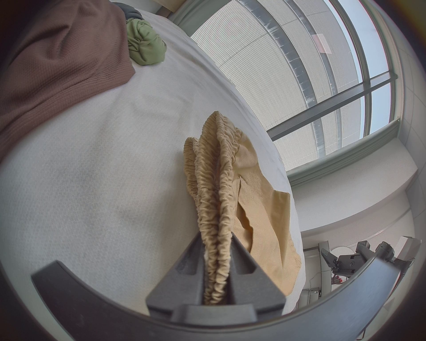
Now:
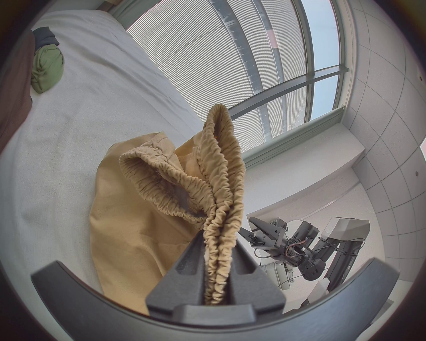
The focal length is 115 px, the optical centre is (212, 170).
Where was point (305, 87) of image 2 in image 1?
[363, 97]
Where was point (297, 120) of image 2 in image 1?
[354, 134]
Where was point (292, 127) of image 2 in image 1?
[349, 142]
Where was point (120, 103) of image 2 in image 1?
[220, 102]
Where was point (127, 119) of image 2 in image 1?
[229, 119]
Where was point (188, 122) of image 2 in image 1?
[258, 130]
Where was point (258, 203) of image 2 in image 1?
[309, 222]
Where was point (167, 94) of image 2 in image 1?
[241, 101]
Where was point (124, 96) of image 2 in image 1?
[220, 96]
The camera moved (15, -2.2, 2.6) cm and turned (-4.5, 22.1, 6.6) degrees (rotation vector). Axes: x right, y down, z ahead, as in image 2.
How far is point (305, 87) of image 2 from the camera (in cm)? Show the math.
In image 1: (363, 97)
Lens distortion: too large to triangulate
Estimated depth ≈ 111.2 cm
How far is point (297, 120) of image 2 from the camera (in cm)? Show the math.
In image 1: (354, 134)
Lens distortion: too large to triangulate
Estimated depth ≈ 157.0 cm
